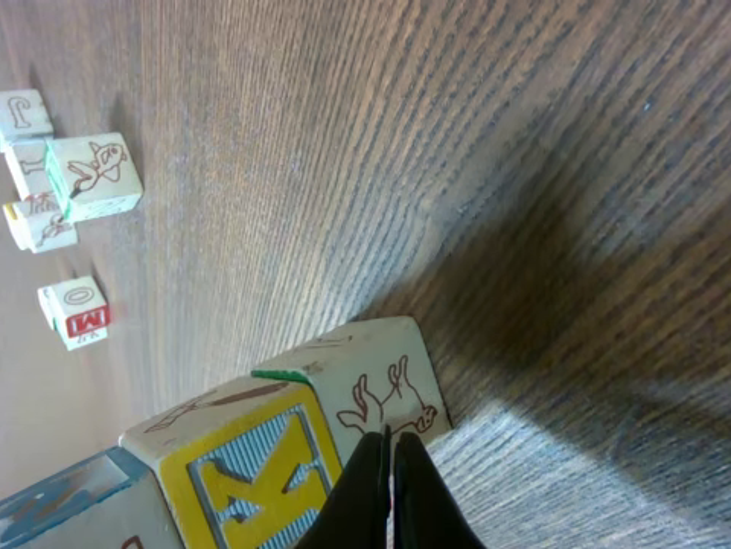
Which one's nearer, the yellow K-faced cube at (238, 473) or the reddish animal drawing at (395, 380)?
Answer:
the yellow K-faced cube
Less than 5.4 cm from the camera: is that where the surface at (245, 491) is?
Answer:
no
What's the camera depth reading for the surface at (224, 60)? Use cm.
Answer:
14.3 cm
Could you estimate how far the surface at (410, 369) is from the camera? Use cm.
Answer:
10.8 cm
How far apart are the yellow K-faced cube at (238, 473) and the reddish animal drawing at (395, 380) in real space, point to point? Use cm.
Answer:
3.6 cm
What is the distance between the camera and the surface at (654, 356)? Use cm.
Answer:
7.3 cm
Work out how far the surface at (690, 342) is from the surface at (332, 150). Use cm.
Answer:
8.3 cm
